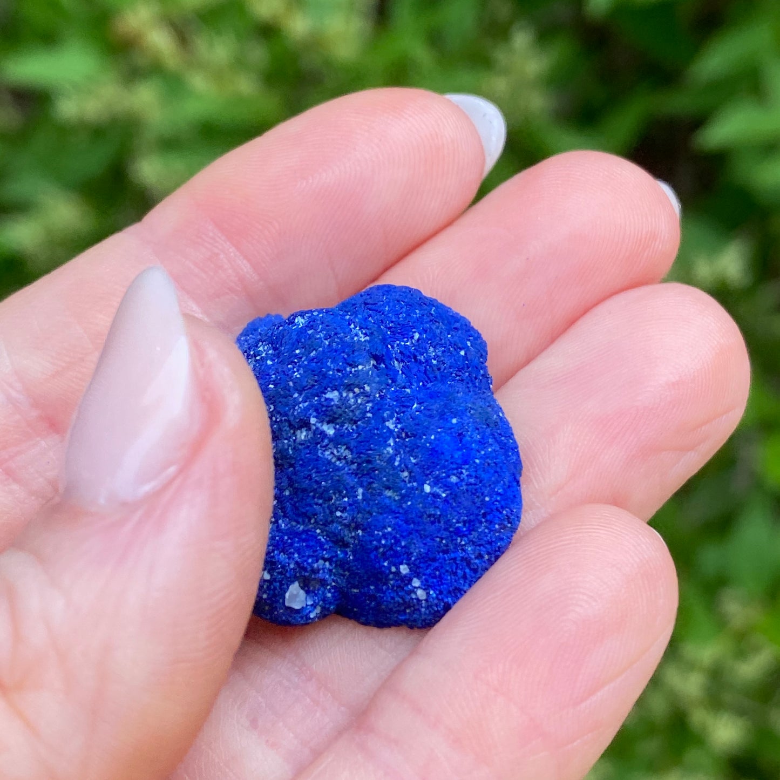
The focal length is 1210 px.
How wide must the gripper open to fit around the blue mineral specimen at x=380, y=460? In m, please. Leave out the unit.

0.027

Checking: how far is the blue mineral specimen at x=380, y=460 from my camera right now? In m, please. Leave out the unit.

0.096

